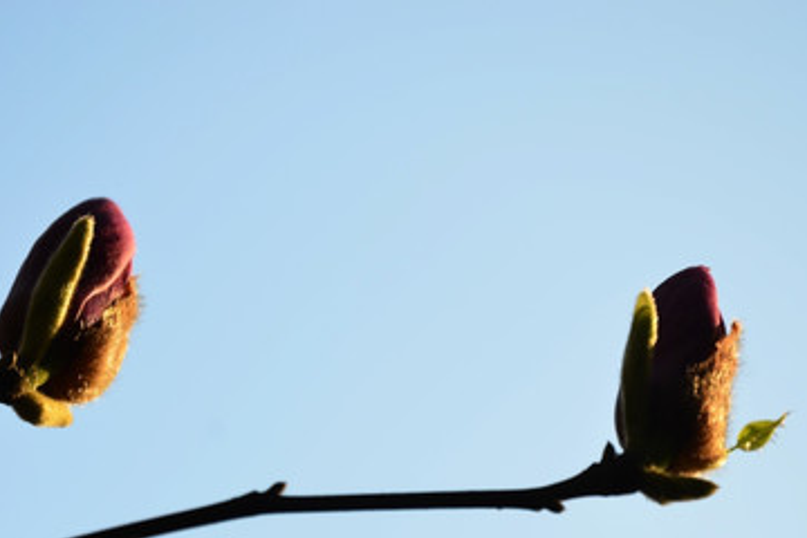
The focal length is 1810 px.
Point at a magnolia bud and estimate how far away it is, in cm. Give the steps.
Pixel: (70, 310)
Opposite edges: (39, 424), (101, 200)
Size in the image = sqrt((101 - 39)^2 + (424 - 200)^2) = 232 px
True size ≈ 4.7 cm
Depth = focal length * true size / size in the image = 1810 * 4.7 / 232 = 36.7 cm
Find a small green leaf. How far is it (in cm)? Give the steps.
Pixel: (637, 370)
Opposite edges: (628, 449), (646, 292)
Size in the image = sqrt((646 - 628)^2 + (449 - 292)^2) = 158 px
True size ≈ 3.0 cm
Depth = focal length * true size / size in the image = 1810 * 3.0 / 158 = 34.4 cm
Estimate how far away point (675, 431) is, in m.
0.353
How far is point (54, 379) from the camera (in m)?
0.368
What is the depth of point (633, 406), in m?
0.350
